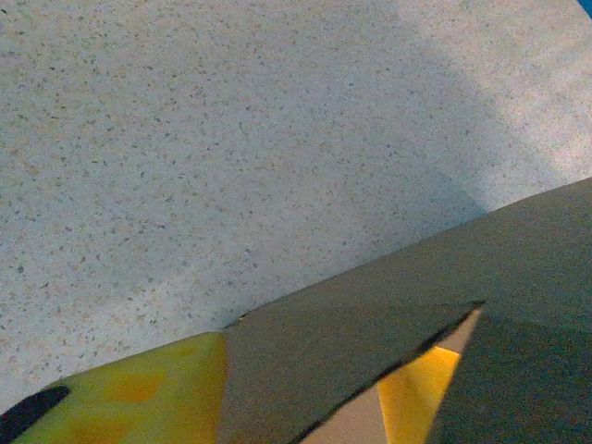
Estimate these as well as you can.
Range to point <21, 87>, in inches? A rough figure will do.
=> About 10in.
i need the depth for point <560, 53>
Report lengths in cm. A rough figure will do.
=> About 50cm.
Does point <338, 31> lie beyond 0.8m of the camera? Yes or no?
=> No.
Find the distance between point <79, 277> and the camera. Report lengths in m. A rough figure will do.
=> About 0.22m.
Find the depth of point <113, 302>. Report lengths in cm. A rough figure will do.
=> About 22cm.
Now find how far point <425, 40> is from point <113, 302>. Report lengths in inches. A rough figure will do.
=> About 16in.
